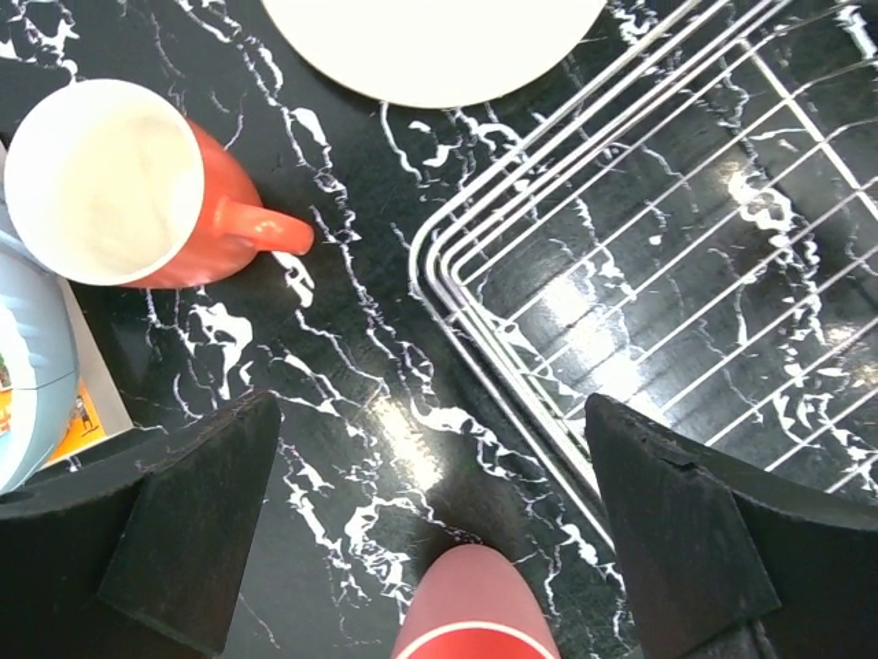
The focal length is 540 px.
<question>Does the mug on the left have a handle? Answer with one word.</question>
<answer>Yes</answer>
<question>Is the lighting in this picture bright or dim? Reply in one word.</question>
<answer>Bright</answer>
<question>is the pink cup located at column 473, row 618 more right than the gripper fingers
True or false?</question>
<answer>True.</answer>
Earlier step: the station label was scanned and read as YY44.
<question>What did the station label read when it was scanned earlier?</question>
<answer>The station label read YY44.</answer>
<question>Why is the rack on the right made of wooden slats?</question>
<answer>The rack isn't made of wooden slats; it is made of shiny metal wire.</answer>
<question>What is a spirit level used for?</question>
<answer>A spirit level is used to check whether a surface is perfectly horizontal or vertical.</answer>
